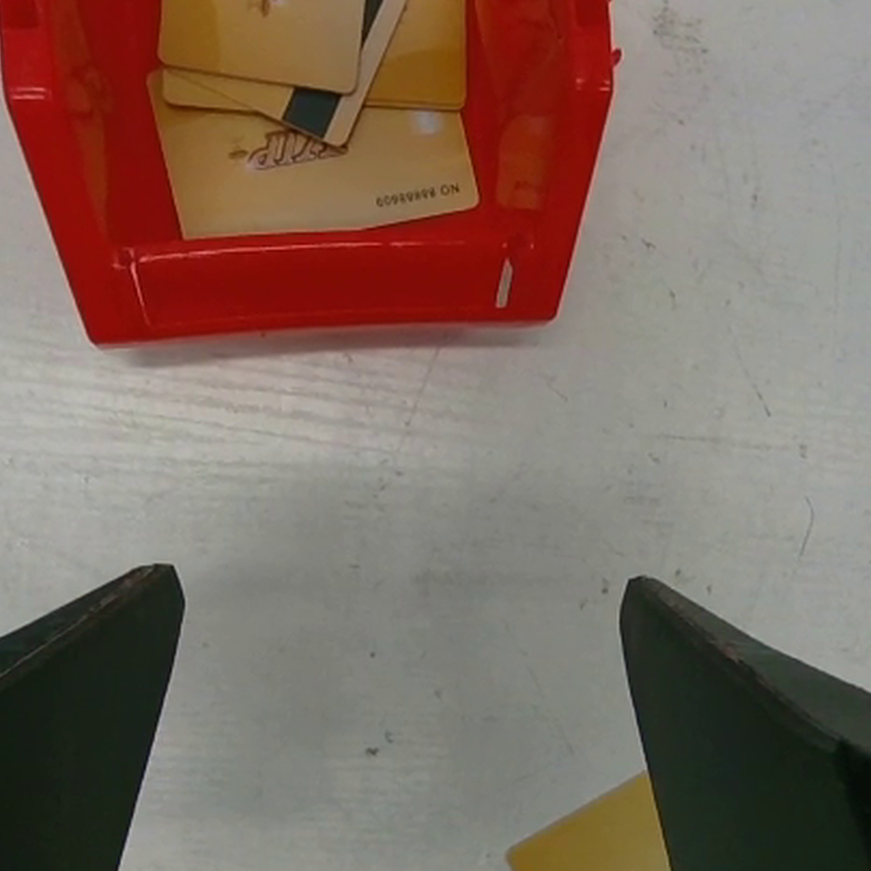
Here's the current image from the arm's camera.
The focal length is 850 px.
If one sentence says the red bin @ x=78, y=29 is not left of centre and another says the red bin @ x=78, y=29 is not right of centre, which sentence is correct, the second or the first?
the second
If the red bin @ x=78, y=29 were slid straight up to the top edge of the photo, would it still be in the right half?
no
